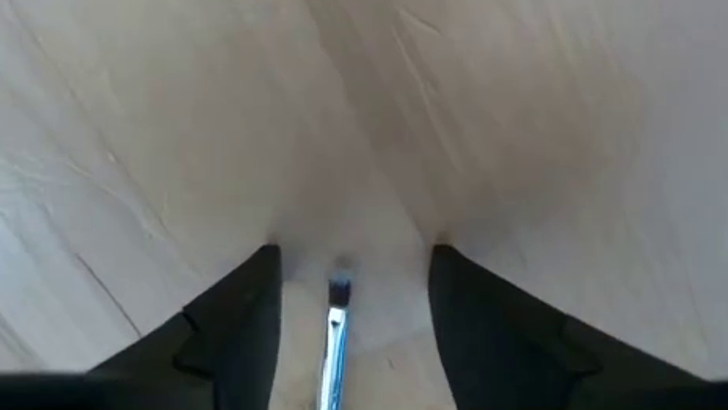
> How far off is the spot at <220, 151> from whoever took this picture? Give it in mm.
82
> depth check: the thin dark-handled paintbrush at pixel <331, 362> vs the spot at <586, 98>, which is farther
thin dark-handled paintbrush at pixel <331, 362>
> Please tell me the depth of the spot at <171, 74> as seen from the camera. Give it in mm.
76
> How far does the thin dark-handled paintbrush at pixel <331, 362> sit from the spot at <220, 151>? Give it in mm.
48
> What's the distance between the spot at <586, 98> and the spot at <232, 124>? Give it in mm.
56
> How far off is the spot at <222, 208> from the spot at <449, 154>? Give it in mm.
40
